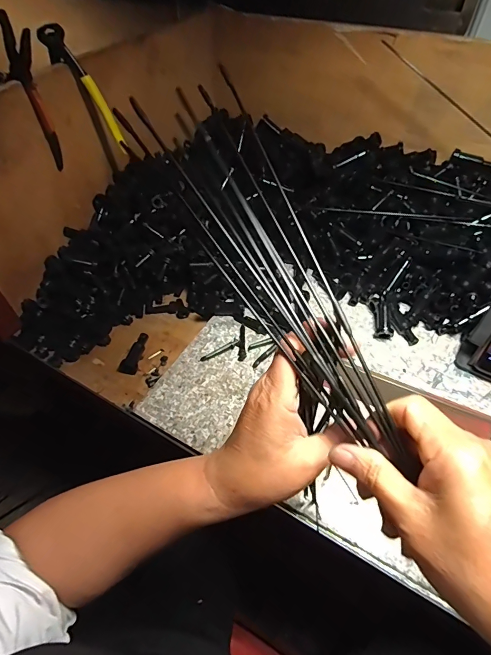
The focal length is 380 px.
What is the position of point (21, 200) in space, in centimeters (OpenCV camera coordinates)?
(-30.6, -17.3, 51.8)

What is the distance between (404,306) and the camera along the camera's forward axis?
0.58m

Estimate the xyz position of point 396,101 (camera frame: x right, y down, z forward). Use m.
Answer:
(0.254, -0.379, 0.647)

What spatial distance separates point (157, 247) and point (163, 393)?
0.25 metres

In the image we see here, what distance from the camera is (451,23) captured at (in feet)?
2.05

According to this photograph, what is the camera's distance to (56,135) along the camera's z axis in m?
0.51

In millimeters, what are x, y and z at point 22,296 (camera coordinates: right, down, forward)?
(-341, -47, 578)

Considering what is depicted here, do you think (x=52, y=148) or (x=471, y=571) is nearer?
(x=471, y=571)

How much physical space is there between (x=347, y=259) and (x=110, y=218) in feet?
1.27

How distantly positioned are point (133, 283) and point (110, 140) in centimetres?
22.0

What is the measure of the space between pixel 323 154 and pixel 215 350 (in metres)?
0.45

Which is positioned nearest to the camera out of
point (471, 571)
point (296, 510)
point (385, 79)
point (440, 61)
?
point (471, 571)

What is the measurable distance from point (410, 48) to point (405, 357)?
46.2 cm

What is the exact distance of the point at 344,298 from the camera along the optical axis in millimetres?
597

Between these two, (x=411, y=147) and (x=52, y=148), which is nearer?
(x=52, y=148)

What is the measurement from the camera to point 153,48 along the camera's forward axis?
0.63 metres

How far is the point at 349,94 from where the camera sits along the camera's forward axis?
69.5 cm

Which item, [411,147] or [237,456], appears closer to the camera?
[237,456]

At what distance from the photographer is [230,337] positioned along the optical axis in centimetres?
55.5

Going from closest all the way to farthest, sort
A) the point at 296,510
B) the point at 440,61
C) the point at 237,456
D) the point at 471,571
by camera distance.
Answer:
the point at 471,571
the point at 237,456
the point at 296,510
the point at 440,61

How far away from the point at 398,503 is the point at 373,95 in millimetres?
699

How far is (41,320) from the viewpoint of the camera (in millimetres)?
581

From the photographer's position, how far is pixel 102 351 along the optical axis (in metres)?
0.57
